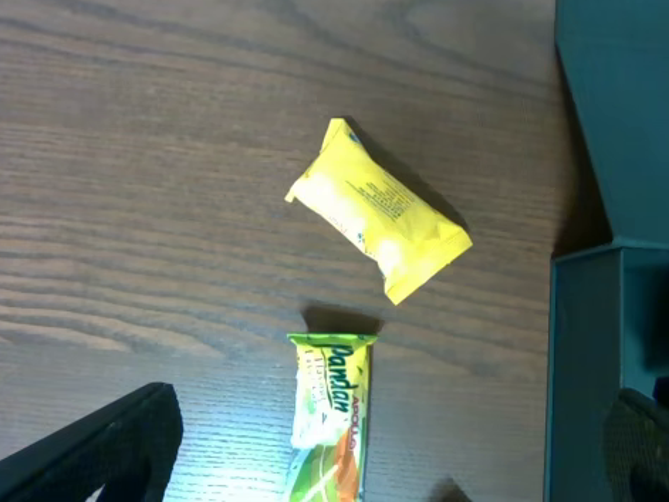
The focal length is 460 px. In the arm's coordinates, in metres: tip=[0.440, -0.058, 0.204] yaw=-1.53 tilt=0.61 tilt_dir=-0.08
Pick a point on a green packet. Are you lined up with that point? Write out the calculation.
Green packet: pixel (333, 354)
Going straight down, the gripper lands at: (359, 346)
Offset right in the image ≈ -0.016 m
Offset up in the image ≈ -0.005 m
Image right, in the arm's axes = (cos(yaw), sin(yaw)) = (cos(-1.53), sin(-1.53)) = (0.041, -0.999)
Image up, in the arm's axes = (-sin(yaw), cos(yaw)) = (0.999, 0.041)
Move = offset right × image right + offset up × image up = -0.016 × (0.041, -0.999) + (-0.005) × (0.999, 0.041) = (-0.006, 0.016) m
New position = tip + move = (0.440, -0.058) + (-0.006, 0.016) = (0.434, -0.042) m
Length of the move = √((-0.006)² + 0.016²) = 0.017 m
Lined up (within 0.02 m)? 0.017 < 0.02, so yes
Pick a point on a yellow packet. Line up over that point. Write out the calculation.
Yellow packet: pixel (399, 231)
Going straight down, the gripper lands at: (359, 346)
Offset right in the image ≈ 0.022 m
Offset up in the image ≈ 0.069 m
Image right, in the arm's axes = (cos(yaw), sin(yaw)) = (cos(-1.53), sin(-1.53)) = (0.041, -0.999)
Image up, in the arm's axes = (-sin(yaw), cos(yaw)) = (0.999, 0.041)
Move = offset right × image right + offset up × image up = 0.022 × (0.041, -0.999) + 0.069 × (0.999, 0.041) = (0.070, -0.019) m
New position = tip + move = (0.440, -0.058) + (0.070, -0.019) = (0.510, -0.077) m
Length of the move = √(0.070² + (-0.019)²) = 0.073 m
Lined up already (within 0.02 m)? 0.073 ≥ 0.02, so no
